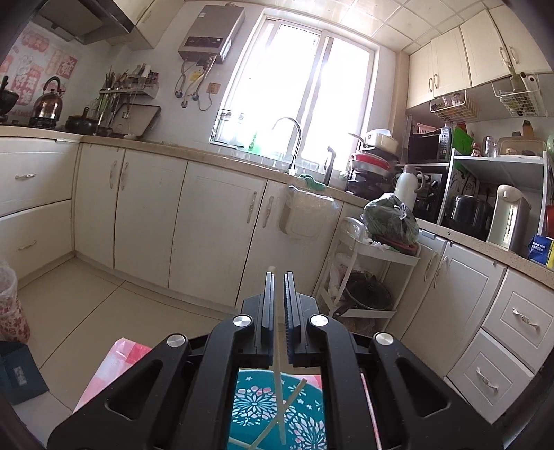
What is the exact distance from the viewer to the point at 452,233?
63.9 centimetres

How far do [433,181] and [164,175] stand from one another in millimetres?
1414

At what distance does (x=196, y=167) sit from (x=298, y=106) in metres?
0.988

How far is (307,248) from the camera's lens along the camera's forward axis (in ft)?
3.232

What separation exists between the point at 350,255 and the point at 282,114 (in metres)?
1.143

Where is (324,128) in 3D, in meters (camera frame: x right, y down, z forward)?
(0.371, -0.730, 1.478)

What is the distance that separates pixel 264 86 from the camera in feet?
4.499

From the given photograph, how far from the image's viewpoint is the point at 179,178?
87.6cm

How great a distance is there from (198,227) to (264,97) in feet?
3.599

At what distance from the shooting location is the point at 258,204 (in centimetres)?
93.0

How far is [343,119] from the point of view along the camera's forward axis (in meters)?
1.474

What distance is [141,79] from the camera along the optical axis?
105.1cm

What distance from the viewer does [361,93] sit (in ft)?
4.710

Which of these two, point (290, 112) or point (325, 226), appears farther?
point (290, 112)

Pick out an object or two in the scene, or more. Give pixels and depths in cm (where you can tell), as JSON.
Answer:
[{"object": "patterned bin", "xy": [10, 305]}, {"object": "pale chopstick", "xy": [278, 367]}, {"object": "holder", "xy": [249, 398], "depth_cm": 15.1}, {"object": "sink counter", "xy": [240, 164], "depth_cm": 88.9}, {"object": "white trolley", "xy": [384, 253], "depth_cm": 73.6}]

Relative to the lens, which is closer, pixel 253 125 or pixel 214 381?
pixel 214 381

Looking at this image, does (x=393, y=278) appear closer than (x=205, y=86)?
Yes

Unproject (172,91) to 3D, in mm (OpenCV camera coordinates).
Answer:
(-758, -987, 1218)
